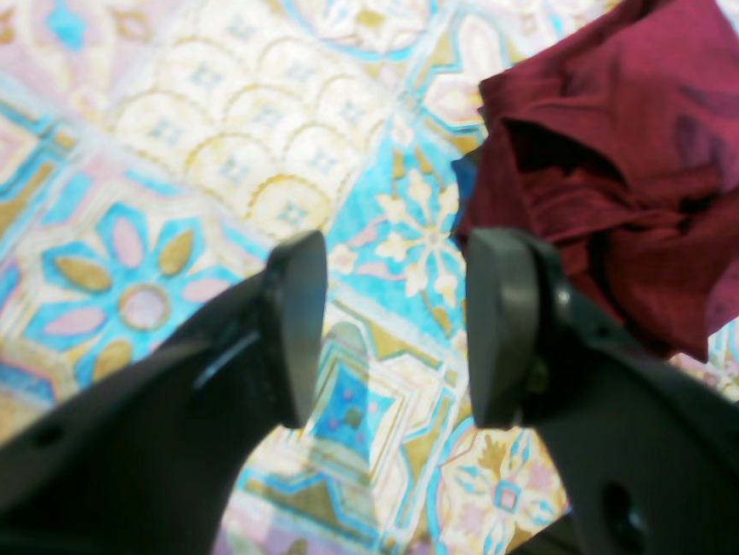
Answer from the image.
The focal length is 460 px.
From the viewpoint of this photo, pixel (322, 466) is 18.7 cm away.
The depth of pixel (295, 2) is 21.3 cm.
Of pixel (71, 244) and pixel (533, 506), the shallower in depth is pixel (71, 244).
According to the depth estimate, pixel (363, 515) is 18.9 cm from the camera.
